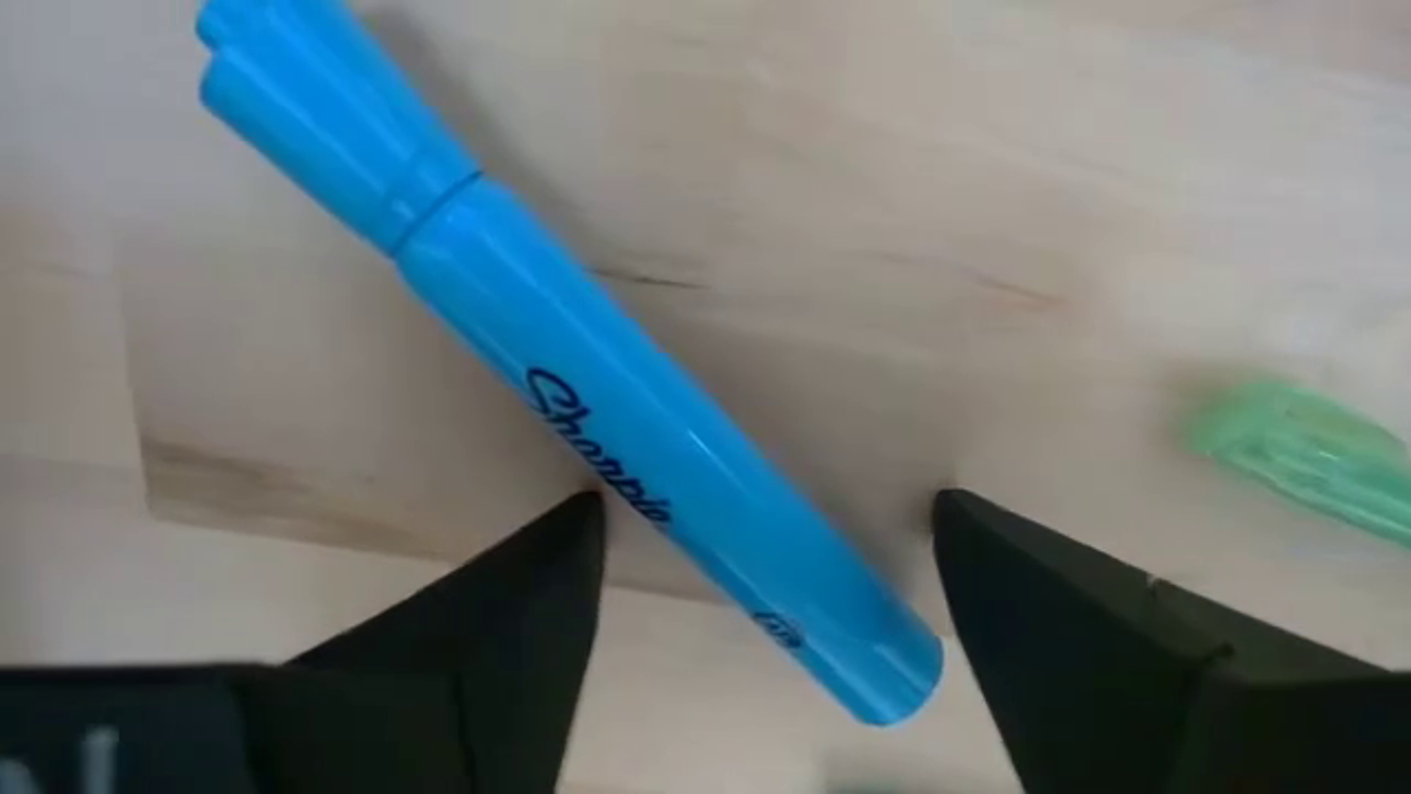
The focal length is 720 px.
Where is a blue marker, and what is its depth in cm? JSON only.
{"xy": [305, 87], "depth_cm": 7.1}
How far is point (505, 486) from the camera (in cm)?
10.8
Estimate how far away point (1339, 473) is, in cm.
11.1
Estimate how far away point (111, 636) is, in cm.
11.7
